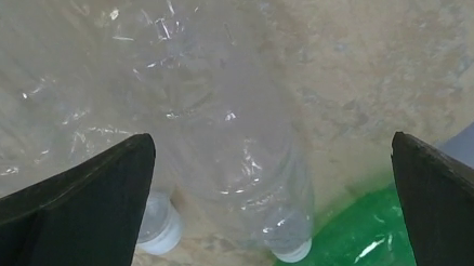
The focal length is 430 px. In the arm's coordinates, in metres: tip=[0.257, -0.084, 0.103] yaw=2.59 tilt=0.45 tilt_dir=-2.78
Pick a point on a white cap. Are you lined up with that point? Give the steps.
White cap: at (165, 241)
Where the gripper would land: (222, 37)
Offset right in the picture ≈ -0.047 m
Offset up in the picture ≈ -0.116 m
Picture right, in the arm's axes = (cos(yaw), sin(yaw)) = (cos(2.59), sin(2.59)) = (-0.852, 0.524)
Picture up, in the arm's axes = (-sin(yaw), cos(yaw)) = (-0.524, -0.852)
Move = offset right · picture right + offset up · picture up = -0.047 · (-0.852, 0.524) + (-0.116) · (-0.524, -0.852) = (0.101, 0.074) m
New position = tip + move = (0.257, -0.084) + (0.101, 0.074) = (0.358, -0.010) m
Distance to move = √(0.101² + 0.074²) = 0.125 m
Lined up (within 0.02 m)? 0.125 ≥ 0.02, so no
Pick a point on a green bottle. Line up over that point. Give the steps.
Green bottle: at (359, 257)
Where the gripper would land: (222, 37)
Offset right in the picture ≈ 0.079 m
Offset up in the picture ≈ -0.158 m
Picture right, in the arm's axes = (cos(yaw), sin(yaw)) = (cos(2.59), sin(2.59)) = (-0.852, 0.524)
Picture up, in the arm's axes = (-sin(yaw), cos(yaw)) = (-0.524, -0.852)
Move = offset right · picture right + offset up · picture up = 0.079 · (-0.852, 0.524) + (-0.158) · (-0.524, -0.852) = (0.015, 0.176) m
New position = tip + move = (0.257, -0.084) + (0.015, 0.176) = (0.272, 0.092) m
Distance to move = √(0.015² + 0.176²) = 0.177 m
Lined up before moving (within 0.02 m)? 0.177 ≥ 0.02, so no
